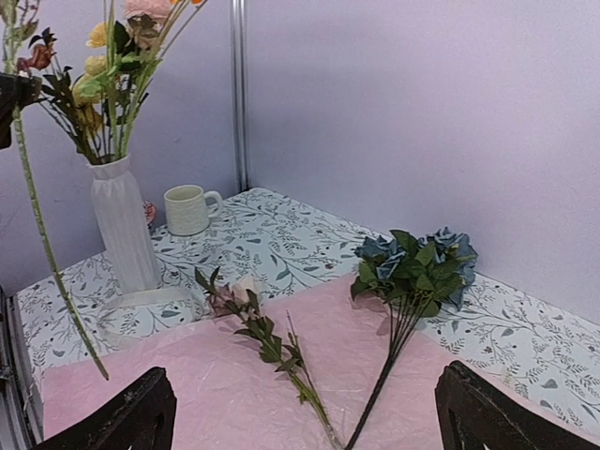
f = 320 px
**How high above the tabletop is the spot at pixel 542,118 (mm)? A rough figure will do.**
319 millimeters.

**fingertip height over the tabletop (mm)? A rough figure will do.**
266 millimeters.

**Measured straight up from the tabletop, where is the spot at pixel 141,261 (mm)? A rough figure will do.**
67 millimeters.

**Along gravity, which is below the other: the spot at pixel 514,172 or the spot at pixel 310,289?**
The spot at pixel 310,289.

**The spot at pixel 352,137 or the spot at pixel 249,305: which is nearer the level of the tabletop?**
The spot at pixel 249,305.

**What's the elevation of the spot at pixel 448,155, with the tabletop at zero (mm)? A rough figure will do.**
210 millimeters.

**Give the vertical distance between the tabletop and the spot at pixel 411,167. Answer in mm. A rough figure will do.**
168 millimeters.

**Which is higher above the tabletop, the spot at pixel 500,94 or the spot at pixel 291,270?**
The spot at pixel 500,94.

